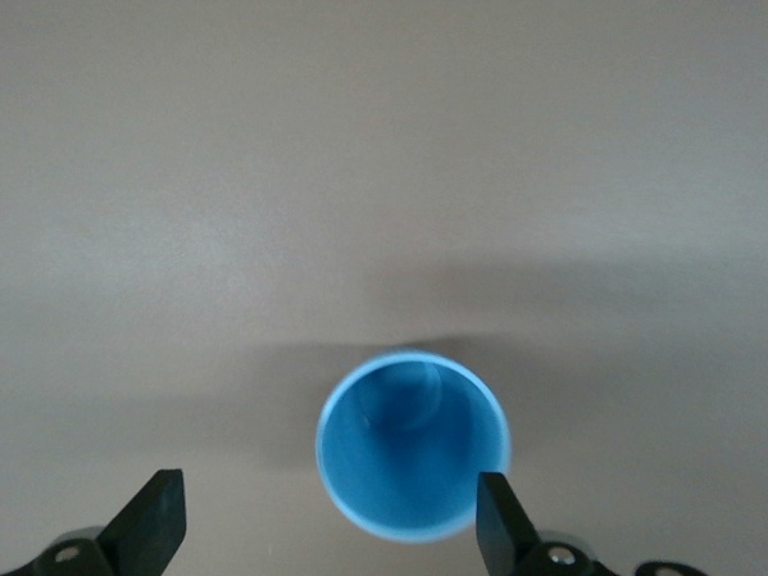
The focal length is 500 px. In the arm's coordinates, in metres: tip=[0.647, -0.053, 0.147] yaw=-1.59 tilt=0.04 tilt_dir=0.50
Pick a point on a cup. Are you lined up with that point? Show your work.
Cup: pixel (412, 443)
Spot straight below the gripper: (347, 418)
Offset right in the image ≈ 0.036 m
Offset up in the image ≈ -0.021 m
Image right, in the arm's axes = (cos(yaw), sin(yaw)) = (cos(-1.59), sin(-1.59)) = (-0.019, -1.000)
Image up, in the arm's axes = (-sin(yaw), cos(yaw)) = (1.000, -0.019)
Move = offset right × image right + offset up × image up = 0.036 × (-0.019, -1.000) + (-0.021) × (1.000, -0.019) = (-0.022, -0.036) m
Goal = tip + move = (0.647, -0.053) + (-0.022, -0.036) = (0.625, -0.089) m
Distance to move = √((-0.022)² + (-0.036)²) = 0.042 m
Lined up (within 0.02 m)? 0.042 ≥ 0.02, so no
